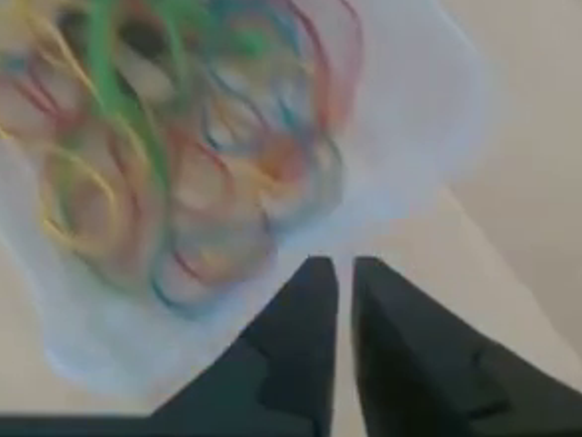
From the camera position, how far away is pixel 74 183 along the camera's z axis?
0.788 ft

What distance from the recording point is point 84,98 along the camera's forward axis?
0.797 feet

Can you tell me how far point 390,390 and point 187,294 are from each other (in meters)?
0.162

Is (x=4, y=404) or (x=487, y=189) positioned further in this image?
(x=487, y=189)

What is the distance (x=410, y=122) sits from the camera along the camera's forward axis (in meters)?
0.254

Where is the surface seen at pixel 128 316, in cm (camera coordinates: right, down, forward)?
(-6.0, 3.6, 23.8)

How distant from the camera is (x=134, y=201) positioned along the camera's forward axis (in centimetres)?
24.0

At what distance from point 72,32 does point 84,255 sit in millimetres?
86

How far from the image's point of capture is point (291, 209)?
0.807ft

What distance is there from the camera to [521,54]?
261mm

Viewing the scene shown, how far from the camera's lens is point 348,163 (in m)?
0.250

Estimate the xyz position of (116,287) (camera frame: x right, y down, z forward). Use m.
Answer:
(-0.065, 0.025, 0.239)

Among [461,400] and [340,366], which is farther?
[340,366]

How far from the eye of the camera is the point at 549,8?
0.264m

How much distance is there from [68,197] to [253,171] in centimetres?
7.0

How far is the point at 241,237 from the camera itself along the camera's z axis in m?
0.243

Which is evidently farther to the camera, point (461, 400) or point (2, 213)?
point (2, 213)

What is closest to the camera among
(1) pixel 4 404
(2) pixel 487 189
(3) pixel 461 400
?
(3) pixel 461 400

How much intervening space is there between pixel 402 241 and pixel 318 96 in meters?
0.064

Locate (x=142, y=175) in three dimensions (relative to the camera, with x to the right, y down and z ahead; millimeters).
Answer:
(-56, -16, 241)

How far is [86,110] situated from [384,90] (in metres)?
0.115

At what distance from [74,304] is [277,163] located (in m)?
0.091

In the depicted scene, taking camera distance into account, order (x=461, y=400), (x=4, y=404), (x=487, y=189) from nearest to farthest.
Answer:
1. (x=461, y=400)
2. (x=4, y=404)
3. (x=487, y=189)
